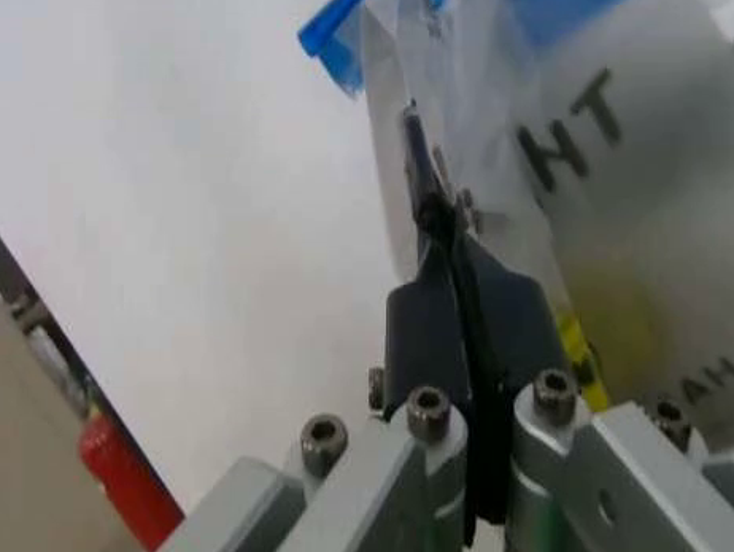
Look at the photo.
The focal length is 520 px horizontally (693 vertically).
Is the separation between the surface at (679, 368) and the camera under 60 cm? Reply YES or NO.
YES
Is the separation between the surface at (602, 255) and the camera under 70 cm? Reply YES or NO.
YES
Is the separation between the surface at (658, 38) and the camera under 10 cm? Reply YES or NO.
NO
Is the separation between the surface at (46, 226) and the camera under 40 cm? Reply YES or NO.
NO
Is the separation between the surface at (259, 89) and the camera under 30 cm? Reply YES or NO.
NO
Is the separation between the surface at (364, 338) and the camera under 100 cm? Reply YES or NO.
YES
